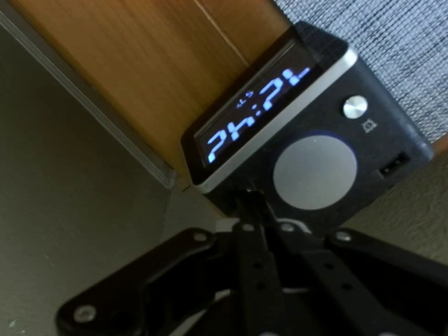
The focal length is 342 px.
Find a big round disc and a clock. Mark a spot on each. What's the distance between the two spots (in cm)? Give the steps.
Big round disc: pixel (314, 172), depth ≈ 16.5 cm
Clock: pixel (301, 122), depth ≈ 15.9 cm
Gap in the image plane ≈ 2.5 cm
Depth gap = 16.5 - 15.9 = 0.6 cm
Distance = sqrt(gap in the image plane^2 + depth gap^2) = sqrt(2.5^2 + 0.6^2) = 2.6 cm
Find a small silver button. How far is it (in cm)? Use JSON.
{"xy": [354, 106], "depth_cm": 15.4}
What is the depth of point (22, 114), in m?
0.556
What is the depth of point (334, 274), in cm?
9.3
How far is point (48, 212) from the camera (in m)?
0.471
